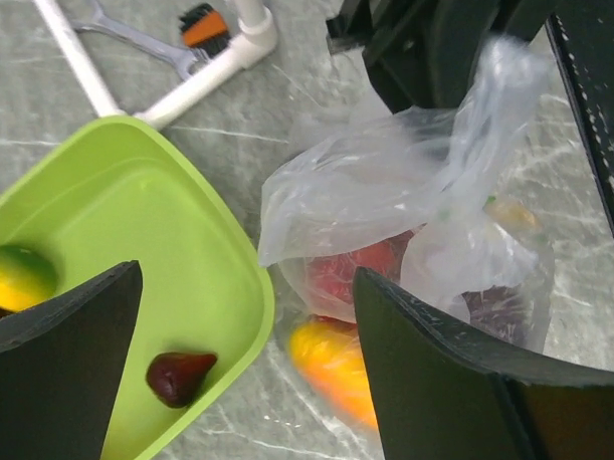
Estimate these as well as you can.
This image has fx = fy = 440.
Can you confirm the jaws are lined up with the plastic bag seen at (376, 204) to within 1.5 in? Reply YES or NO. NO
Figure out the distance from the fingertips to the red fruit seen at (178, 370). Answer in a sentence. It measures 10.7 in.
Do you need to move left to be aligned with the yellow fruit seen at (15, 277)? Reply YES or NO. YES
How far past the fingertips, in the pointing direction, is the plastic bag seen at (376, 204)? Tell me briefly. Around 1.7 in to go.
